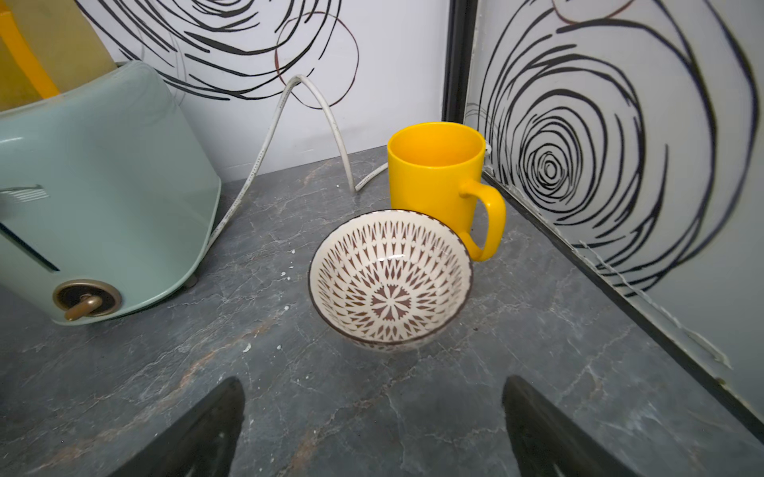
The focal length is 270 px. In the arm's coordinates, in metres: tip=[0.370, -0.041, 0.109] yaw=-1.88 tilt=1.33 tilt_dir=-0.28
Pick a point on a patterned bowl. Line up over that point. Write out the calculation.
Patterned bowl: pixel (390, 281)
Going straight down, the gripper lands at: (395, 463)
Gap right in the image ≈ 0.003 m
Gap up in the image ≈ 0.115 m
Image right, in the arm's axes = (cos(yaw), sin(yaw)) = (cos(-1.88), sin(-1.88)) = (-0.304, -0.953)
Image up, in the arm's axes = (-sin(yaw), cos(yaw)) = (0.953, -0.304)
Move = gap right × image right + gap up × image up = 0.003 × (-0.304, -0.953) + 0.115 × (0.953, -0.304) = (0.109, -0.038) m
Target = tip + move = (0.370, -0.041) + (0.109, -0.038) = (0.479, -0.079) m
Distance to move = √(0.109² + (-0.038)²) = 0.115 m
Lined up before the move (within 0.02 m)? 0.115 ≥ 0.02, so no
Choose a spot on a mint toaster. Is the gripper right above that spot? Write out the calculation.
Mint toaster: pixel (95, 198)
Going straight down, the gripper lands at: (395, 463)
Gap right in the image ≈ -0.198 m
Gap up in the image ≈ 0.120 m
Image right, in the arm's axes = (cos(yaw), sin(yaw)) = (cos(-1.88), sin(-1.88)) = (-0.304, -0.953)
Image up, in the arm's axes = (-sin(yaw), cos(yaw)) = (0.953, -0.304)
Move = gap right × image right + gap up × image up = -0.198 × (-0.304, -0.953) + 0.120 × (0.953, -0.304) = (0.175, 0.152) m
Target = tip + move = (0.370, -0.041) + (0.175, 0.152) = (0.545, 0.111) m
Distance to move = √(0.175² + 0.152²) = 0.232 m
Lined up (within 0.02 m)? 0.232 ≥ 0.02, so no
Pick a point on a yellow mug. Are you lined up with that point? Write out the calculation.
Yellow mug: pixel (439, 173)
Going straight down, the gripper lands at: (395, 463)
Gap right in the image ≈ 0.047 m
Gap up in the image ≈ 0.141 m
Image right, in the arm's axes = (cos(yaw), sin(yaw)) = (cos(-1.88), sin(-1.88)) = (-0.304, -0.953)
Image up, in the arm's axes = (-sin(yaw), cos(yaw)) = (0.953, -0.304)
Move = gap right × image right + gap up × image up = 0.047 × (-0.304, -0.953) + 0.141 × (0.953, -0.304) = (0.120, -0.088) m
Target = tip + move = (0.370, -0.041) + (0.120, -0.088) = (0.490, -0.129) m
Distance to move = √(0.120² + (-0.088)²) = 0.149 m
Lined up (within 0.02 m)? 0.149 ≥ 0.02, so no
